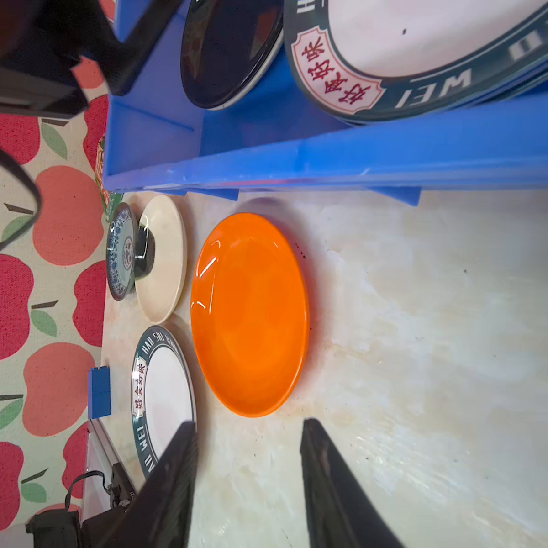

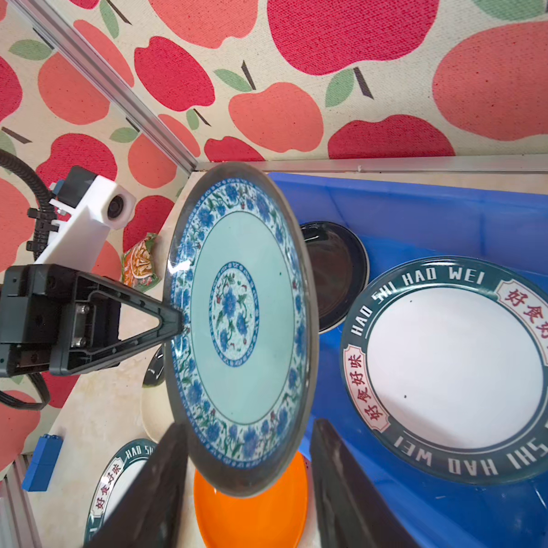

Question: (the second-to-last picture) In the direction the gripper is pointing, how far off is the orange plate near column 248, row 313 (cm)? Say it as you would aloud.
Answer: fifteen centimetres

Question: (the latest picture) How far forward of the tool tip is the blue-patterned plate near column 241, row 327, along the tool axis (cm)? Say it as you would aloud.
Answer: seven centimetres

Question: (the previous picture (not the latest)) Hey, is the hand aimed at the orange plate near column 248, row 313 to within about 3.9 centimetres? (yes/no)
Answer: no

